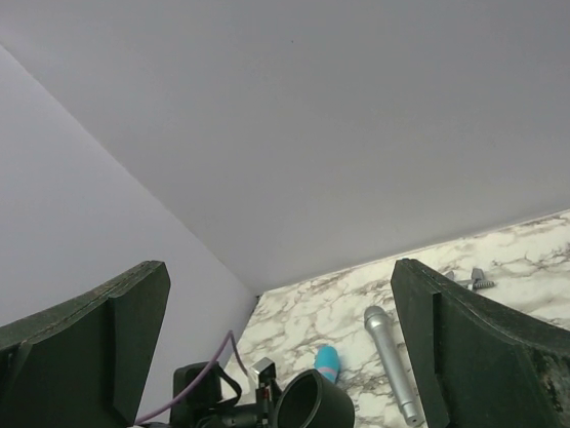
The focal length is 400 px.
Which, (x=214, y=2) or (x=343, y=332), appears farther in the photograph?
(x=343, y=332)

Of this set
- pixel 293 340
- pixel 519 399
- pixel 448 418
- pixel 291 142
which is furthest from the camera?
pixel 293 340

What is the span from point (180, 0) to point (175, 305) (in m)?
0.679

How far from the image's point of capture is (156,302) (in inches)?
5.39

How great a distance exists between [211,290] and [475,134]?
2.483 feet

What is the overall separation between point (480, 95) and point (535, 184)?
0.194 metres

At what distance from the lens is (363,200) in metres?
0.840

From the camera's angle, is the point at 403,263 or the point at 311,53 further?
the point at 311,53

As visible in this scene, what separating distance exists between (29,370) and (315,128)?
2.399 ft

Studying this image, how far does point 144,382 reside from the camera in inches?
4.97

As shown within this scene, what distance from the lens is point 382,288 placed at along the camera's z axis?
2.747ft

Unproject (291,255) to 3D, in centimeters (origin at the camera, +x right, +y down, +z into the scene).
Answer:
(1.8, 10.5, 103.4)

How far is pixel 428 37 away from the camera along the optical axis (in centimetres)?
60.0

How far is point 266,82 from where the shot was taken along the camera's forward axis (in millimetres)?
746

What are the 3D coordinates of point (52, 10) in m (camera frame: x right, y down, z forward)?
(-0.466, -0.407, 0.815)

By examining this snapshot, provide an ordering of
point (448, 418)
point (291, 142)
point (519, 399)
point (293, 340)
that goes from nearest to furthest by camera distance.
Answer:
point (519, 399) → point (448, 418) → point (291, 142) → point (293, 340)

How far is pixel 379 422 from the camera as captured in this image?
60.4 centimetres

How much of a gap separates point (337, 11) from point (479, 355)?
25.34 inches

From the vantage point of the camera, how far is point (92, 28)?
0.808m

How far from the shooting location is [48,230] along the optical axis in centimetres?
85.9

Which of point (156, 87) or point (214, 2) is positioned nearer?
point (214, 2)

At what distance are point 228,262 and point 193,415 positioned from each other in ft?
1.936

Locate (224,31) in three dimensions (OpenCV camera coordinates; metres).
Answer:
(-0.107, -0.321, 0.712)
